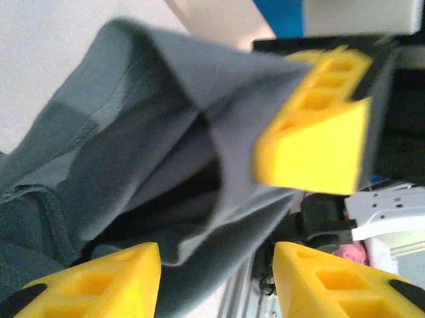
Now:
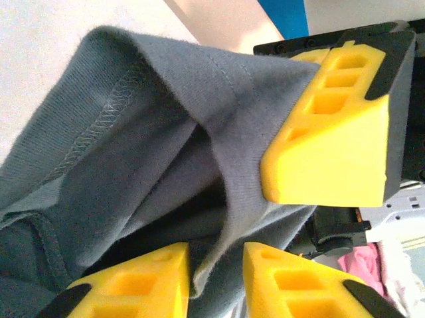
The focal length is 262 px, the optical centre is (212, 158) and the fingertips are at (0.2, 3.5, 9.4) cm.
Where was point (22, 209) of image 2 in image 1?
[32, 183]
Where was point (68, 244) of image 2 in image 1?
[73, 217]
